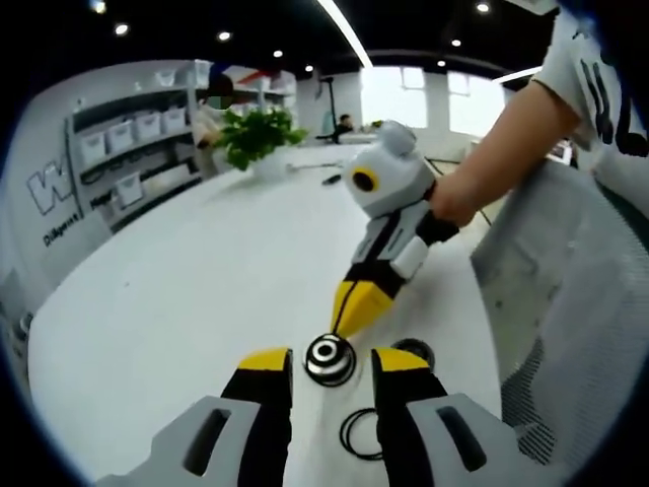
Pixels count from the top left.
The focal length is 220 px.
What's the range from the camera to the metal wheel at (x=331, y=360)?

The metal wheel at (x=331, y=360) is at a depth of 6.4 inches.

the spot at pixel (x=335, y=311) or the spot at pixel (x=228, y=322) nearer to camera

The nearer to the camera, of the spot at pixel (x=335, y=311) and the spot at pixel (x=228, y=322), is the spot at pixel (x=335, y=311).

From the metal wheel at (x=331, y=360), how far is the spot at pixel (x=317, y=330)?

Taking depth into account, the metal wheel at (x=331, y=360) and the spot at pixel (x=317, y=330) are 2.0 inches apart.

Is the gap between the camera and the spot at pixel (x=317, y=330) smaller than 5.3 inches?

no

